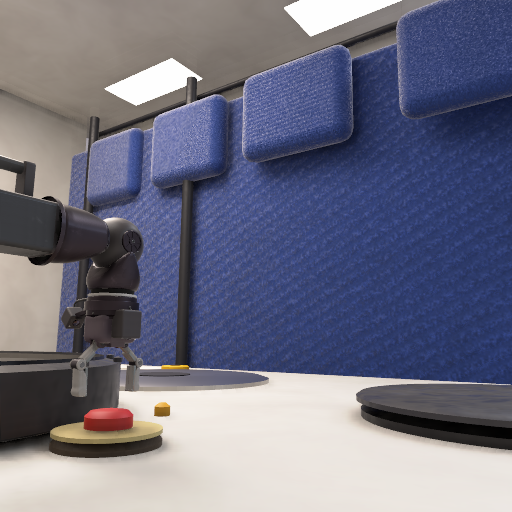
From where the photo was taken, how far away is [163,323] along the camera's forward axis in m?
3.016

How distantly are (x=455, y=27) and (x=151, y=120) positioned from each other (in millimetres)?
3260

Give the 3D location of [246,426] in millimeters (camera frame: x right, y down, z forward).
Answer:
(-15, 267, 757)

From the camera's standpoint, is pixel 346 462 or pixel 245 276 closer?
pixel 346 462

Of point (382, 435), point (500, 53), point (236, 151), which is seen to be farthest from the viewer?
point (236, 151)

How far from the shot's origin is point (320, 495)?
1.370 feet

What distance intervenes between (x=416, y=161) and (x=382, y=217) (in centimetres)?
29.7

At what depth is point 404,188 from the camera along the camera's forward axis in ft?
7.379

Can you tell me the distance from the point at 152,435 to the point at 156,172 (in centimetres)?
266.2

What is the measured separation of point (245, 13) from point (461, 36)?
1.636 m

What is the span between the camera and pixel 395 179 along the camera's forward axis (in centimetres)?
228.1

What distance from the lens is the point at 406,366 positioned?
212.1 centimetres

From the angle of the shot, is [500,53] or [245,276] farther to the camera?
[245,276]

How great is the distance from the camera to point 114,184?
3384 millimetres

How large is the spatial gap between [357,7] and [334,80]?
1049 mm

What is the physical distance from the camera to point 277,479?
0.465 meters

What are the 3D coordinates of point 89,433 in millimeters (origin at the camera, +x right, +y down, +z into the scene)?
(-199, 212, 579)

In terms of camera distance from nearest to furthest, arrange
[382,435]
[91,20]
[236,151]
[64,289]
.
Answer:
[382,435] < [236,151] < [91,20] < [64,289]

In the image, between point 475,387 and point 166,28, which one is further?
point 166,28

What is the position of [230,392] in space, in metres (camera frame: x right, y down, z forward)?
(-0.067, 0.358, 1.269)

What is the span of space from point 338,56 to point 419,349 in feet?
4.761

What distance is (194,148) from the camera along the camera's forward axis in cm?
292.1

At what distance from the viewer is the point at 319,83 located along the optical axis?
241.9 centimetres
